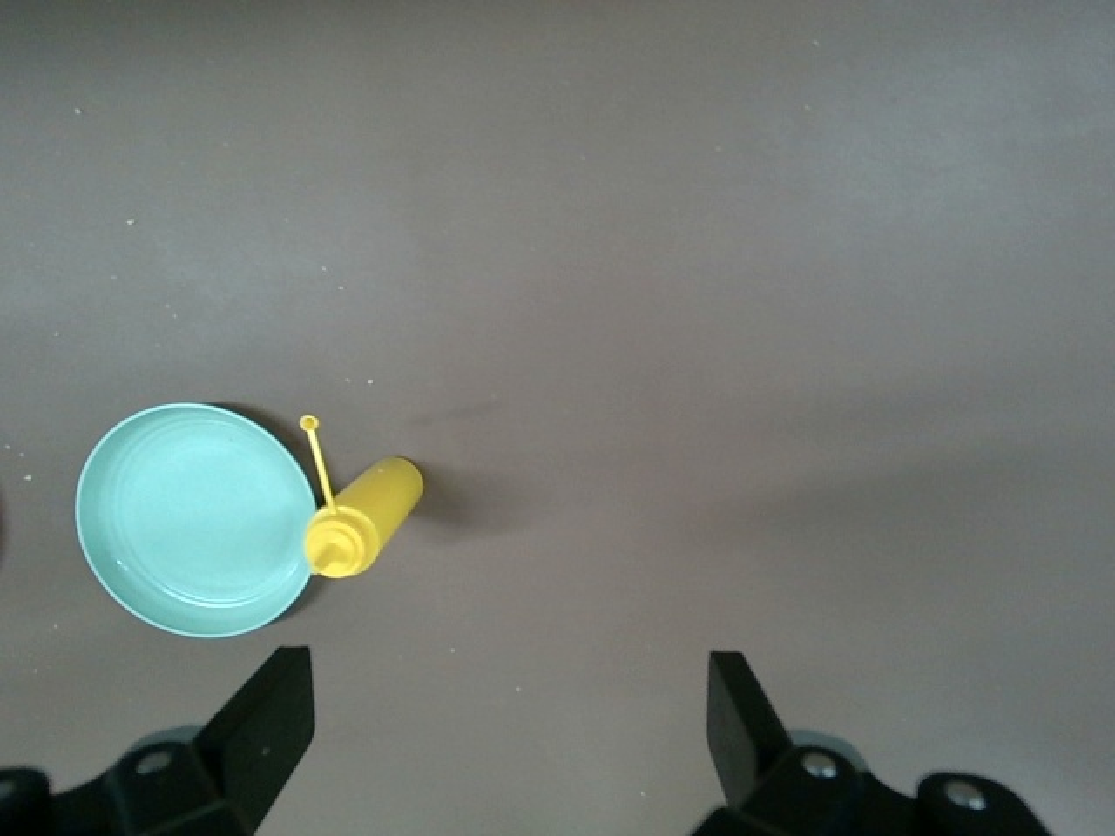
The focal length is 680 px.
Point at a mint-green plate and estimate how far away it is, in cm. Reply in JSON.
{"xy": [195, 504], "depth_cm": 56.1}
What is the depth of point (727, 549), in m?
0.564
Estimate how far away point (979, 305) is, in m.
0.528
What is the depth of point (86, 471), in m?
0.535
